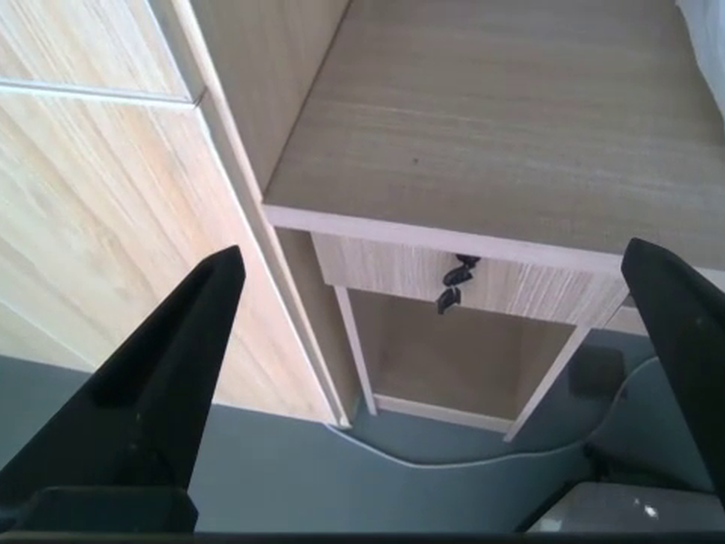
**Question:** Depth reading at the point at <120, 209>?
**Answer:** 17.8 inches

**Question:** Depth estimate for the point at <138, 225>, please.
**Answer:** 18.6 inches

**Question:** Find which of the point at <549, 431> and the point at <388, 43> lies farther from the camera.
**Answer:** the point at <549, 431>

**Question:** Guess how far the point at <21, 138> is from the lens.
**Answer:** 15.5 inches

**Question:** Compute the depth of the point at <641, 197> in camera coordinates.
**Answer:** 15.8 inches

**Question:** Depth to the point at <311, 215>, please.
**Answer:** 16.4 inches

